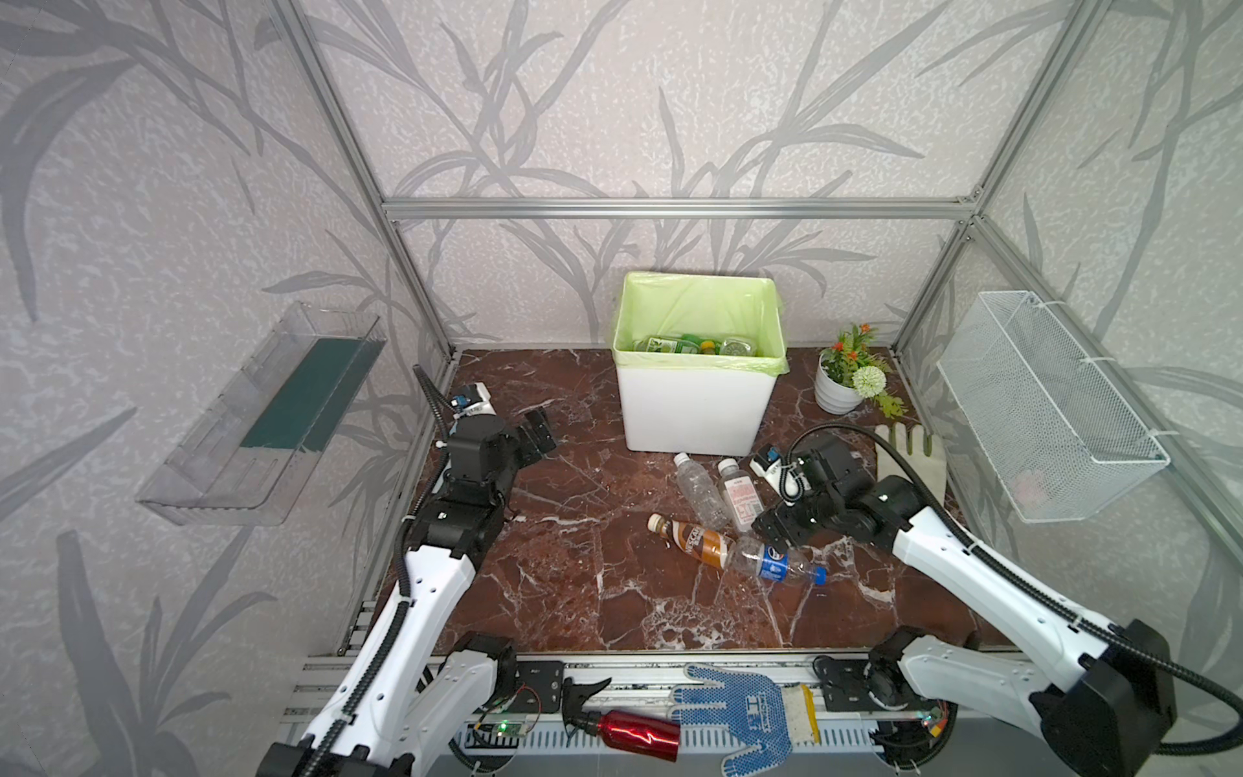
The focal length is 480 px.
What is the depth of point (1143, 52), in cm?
67.1
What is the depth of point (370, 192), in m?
0.918
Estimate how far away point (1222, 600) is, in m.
0.577
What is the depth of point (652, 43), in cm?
77.8
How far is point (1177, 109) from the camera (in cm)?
62.7
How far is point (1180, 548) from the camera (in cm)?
62.2
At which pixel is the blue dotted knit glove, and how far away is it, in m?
(754, 707), 0.726 m
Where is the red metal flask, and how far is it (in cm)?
(659, 738), 67.0 cm
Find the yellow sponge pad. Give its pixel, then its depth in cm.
(799, 703), 73.0 cm
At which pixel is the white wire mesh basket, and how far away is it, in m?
(1050, 450), 0.792 m
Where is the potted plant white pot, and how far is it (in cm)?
(850, 373), 100.5 cm
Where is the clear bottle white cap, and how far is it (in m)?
(702, 496), 0.955 m
